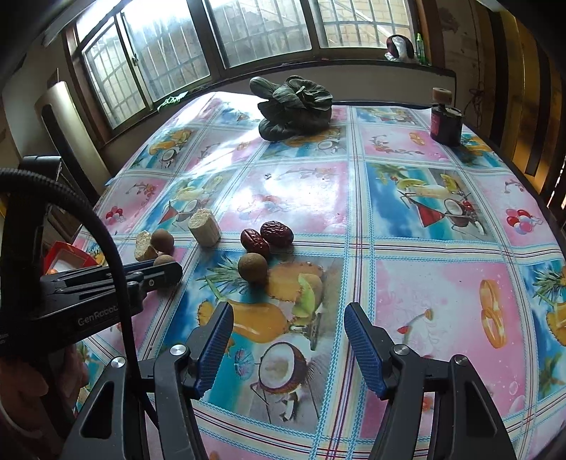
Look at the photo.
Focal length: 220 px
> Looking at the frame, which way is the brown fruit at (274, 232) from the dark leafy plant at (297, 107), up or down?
down
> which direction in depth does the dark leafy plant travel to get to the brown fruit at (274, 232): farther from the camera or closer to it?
closer
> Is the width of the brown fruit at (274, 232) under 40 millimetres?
yes
